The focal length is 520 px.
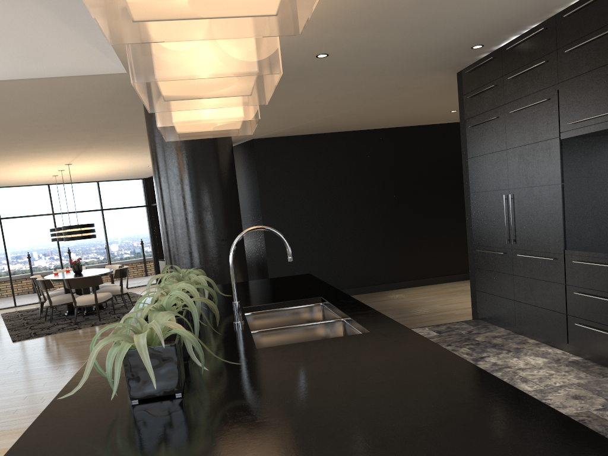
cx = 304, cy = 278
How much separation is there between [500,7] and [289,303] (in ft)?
8.22

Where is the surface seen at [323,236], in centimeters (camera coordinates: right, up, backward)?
(32, 69, -875)

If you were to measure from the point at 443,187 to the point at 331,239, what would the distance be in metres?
2.15

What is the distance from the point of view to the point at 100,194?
12823 mm

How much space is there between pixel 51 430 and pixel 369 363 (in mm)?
864

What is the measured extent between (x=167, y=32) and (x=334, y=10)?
212 cm

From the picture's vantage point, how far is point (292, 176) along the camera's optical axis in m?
8.55

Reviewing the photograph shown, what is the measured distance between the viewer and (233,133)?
333cm

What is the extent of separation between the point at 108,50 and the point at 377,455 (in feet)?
13.4

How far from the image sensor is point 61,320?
30.7ft

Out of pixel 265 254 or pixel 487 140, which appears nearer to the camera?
pixel 487 140

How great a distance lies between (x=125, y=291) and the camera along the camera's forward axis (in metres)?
9.98

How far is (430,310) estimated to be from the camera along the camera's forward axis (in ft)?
23.5

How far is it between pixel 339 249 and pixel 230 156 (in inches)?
164

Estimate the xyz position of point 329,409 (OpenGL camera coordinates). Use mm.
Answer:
(61, -308, -1232)

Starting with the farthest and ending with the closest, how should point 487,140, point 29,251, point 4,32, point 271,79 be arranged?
1. point 29,251
2. point 487,140
3. point 4,32
4. point 271,79

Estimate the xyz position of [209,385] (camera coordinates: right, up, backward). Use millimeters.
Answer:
(-271, -308, -1502)

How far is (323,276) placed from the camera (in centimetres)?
883

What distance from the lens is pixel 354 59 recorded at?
4410 mm

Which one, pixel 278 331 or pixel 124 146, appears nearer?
pixel 278 331

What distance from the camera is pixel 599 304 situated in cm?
367

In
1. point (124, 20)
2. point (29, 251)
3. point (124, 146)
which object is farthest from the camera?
point (29, 251)
